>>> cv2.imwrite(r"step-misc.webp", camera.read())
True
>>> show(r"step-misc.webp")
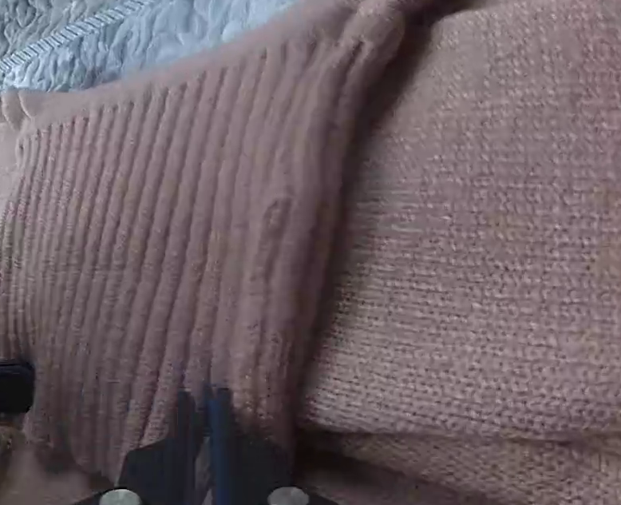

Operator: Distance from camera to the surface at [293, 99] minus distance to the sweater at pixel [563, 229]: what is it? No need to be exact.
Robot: 0.04 m.
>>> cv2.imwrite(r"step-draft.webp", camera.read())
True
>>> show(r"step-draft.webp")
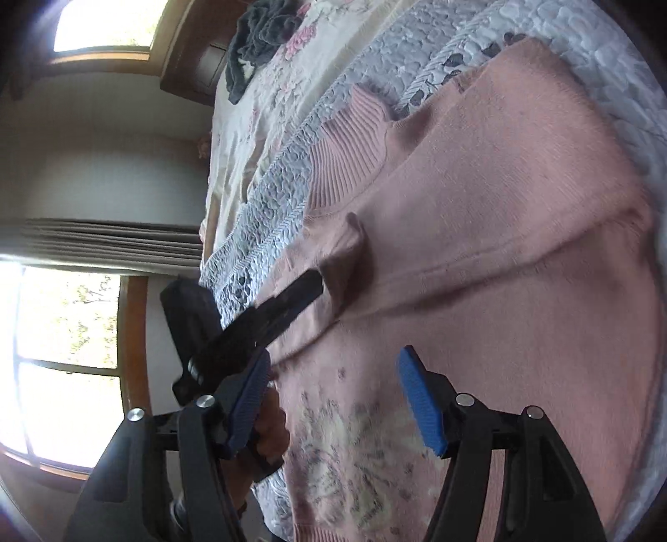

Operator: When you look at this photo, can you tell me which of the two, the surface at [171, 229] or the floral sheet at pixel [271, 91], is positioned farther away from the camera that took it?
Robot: The surface at [171, 229].
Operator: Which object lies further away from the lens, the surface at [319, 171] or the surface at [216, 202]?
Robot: The surface at [216, 202].
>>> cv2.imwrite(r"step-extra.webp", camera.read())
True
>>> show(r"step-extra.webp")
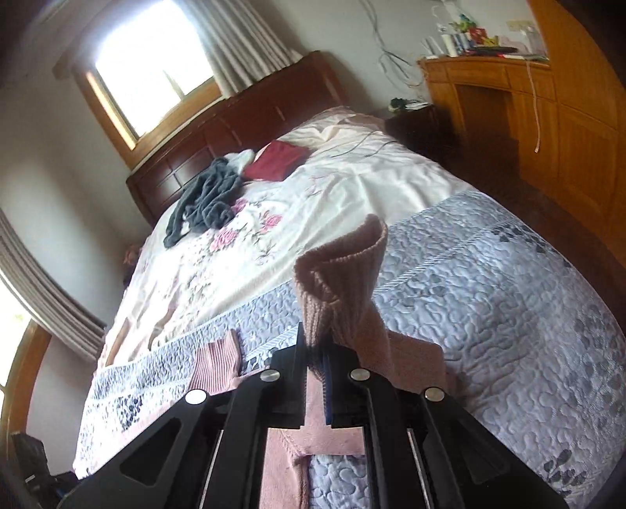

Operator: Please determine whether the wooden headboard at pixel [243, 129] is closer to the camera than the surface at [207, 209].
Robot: No.
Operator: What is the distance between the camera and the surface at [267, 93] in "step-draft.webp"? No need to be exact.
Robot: 0.59 m.
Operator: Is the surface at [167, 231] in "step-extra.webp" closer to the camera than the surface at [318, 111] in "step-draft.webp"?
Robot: No.
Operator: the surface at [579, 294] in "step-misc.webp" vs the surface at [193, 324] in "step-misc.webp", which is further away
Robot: The surface at [193, 324] in "step-misc.webp".
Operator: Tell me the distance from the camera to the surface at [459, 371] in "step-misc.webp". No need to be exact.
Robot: 0.09 m.
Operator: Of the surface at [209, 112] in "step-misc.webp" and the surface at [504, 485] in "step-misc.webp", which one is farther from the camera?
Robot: The surface at [209, 112] in "step-misc.webp".
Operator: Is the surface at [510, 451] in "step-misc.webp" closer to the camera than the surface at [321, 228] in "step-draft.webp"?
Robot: Yes.
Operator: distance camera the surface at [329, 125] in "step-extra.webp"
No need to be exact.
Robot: 1.11 m.
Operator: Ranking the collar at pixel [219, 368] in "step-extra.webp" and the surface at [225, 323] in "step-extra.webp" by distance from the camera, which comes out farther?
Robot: The surface at [225, 323] in "step-extra.webp".
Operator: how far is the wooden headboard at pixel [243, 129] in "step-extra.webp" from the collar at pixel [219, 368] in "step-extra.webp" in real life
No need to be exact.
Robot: 1.49 m.
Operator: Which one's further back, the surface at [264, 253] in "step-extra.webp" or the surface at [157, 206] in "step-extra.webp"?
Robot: The surface at [157, 206] in "step-extra.webp".
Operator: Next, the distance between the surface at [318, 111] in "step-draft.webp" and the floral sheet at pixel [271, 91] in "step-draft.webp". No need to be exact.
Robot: 0.36 m.
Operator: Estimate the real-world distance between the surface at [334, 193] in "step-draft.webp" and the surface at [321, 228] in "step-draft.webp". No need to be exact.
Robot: 0.05 m.
